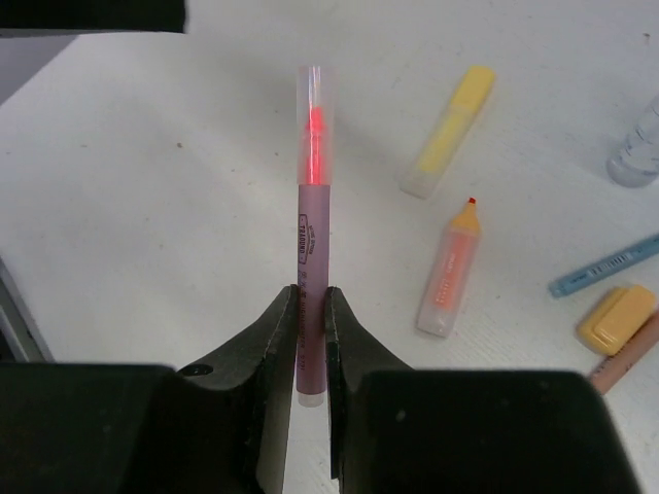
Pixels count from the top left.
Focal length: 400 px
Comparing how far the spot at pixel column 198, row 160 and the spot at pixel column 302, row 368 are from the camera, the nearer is the spot at pixel column 302, row 368.
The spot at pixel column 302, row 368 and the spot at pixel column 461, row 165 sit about 0.24 m from each other.
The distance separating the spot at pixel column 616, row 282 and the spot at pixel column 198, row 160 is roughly 0.35 m.
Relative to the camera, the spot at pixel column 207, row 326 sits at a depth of 0.32 m.
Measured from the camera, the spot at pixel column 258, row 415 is 0.07 m away.
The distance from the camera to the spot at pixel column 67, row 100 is 0.46 m.
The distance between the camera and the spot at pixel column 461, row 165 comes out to 0.32 m.
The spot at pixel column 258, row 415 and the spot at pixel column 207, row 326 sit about 0.27 m from each other.
